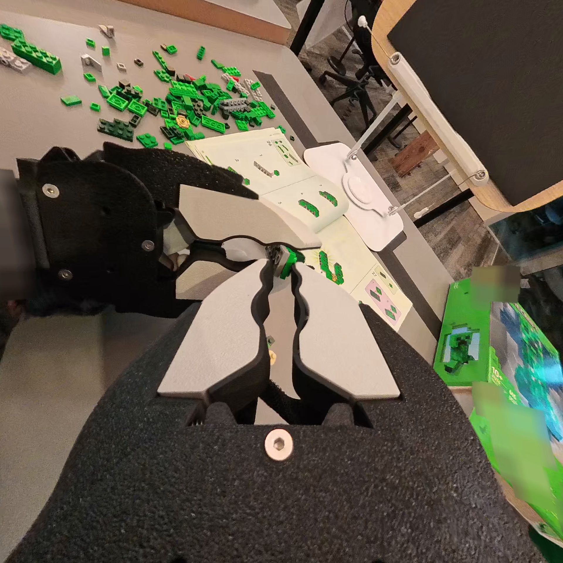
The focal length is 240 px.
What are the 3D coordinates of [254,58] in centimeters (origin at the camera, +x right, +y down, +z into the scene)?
(-5.3, -43.9, 46.5)

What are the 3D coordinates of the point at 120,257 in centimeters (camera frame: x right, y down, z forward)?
(-8.3, -1.2, 12.2)

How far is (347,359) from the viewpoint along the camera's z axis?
0.07 metres

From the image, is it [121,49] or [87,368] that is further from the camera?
[121,49]

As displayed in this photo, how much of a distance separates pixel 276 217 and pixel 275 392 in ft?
0.31

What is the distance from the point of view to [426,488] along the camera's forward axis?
4.4 centimetres

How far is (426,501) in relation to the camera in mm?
42

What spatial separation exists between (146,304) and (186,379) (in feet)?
0.30

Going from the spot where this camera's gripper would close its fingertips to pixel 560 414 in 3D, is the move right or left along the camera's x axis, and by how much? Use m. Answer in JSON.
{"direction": "right", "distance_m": 0.430}

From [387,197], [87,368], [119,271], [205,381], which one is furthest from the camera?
[387,197]

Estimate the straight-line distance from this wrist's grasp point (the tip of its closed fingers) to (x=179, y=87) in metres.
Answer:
0.35

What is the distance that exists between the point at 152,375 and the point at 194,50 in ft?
1.70

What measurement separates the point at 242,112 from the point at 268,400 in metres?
0.42

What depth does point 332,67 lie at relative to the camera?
2435 millimetres

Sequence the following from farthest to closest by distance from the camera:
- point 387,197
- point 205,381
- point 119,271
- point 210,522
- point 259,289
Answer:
point 387,197 > point 119,271 > point 259,289 > point 205,381 > point 210,522

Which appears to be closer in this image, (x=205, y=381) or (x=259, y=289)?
(x=205, y=381)

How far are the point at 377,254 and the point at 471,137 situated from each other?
196 mm

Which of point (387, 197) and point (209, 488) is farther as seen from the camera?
point (387, 197)

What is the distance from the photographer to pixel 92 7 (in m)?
0.31

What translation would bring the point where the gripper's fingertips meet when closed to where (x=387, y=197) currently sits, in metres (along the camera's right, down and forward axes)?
(0.235, -0.176, 0.379)

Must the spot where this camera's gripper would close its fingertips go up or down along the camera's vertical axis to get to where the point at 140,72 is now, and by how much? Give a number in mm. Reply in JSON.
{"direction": "up", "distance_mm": 263}

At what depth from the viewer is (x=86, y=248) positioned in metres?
0.12

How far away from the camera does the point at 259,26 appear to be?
482 millimetres

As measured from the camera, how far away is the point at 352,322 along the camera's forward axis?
86 mm

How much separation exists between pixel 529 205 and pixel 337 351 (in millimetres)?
399

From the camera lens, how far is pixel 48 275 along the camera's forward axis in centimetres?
11.7

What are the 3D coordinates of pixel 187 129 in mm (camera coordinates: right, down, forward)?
(-122, -197, 307)
